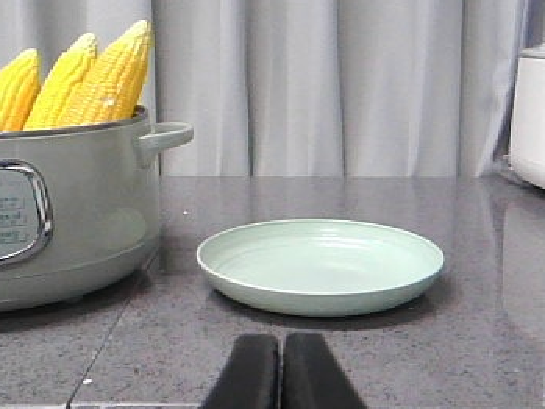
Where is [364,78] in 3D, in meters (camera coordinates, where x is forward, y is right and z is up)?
(1.053, 0.126, 0.172)

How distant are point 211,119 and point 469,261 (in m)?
0.479

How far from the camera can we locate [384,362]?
0.500 m

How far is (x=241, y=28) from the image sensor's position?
3.343 ft

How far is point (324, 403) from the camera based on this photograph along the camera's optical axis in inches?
3.69

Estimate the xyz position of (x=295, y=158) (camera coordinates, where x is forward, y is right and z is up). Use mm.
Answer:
(1077, 33, 64)

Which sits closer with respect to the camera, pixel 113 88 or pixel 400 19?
pixel 113 88

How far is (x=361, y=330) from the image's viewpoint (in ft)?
1.796

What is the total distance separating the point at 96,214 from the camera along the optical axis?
0.564m

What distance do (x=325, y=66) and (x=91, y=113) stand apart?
47.5 cm

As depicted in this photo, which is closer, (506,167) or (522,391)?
(522,391)

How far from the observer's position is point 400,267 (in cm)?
63.5

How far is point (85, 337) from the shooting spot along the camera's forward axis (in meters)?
0.538

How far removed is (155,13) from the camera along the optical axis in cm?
102.8

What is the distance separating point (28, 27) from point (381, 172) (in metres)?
0.510

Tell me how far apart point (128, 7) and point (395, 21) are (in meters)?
0.353

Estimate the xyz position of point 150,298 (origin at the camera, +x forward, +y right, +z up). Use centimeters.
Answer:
(61.0, -9.5, -7.4)

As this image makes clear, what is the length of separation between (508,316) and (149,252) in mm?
285

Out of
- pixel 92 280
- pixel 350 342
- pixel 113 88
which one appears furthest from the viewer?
pixel 113 88

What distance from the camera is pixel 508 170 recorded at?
103.6 centimetres

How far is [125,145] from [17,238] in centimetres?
10.7

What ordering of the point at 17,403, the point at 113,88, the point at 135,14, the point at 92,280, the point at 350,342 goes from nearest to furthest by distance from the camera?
the point at 17,403, the point at 350,342, the point at 92,280, the point at 113,88, the point at 135,14
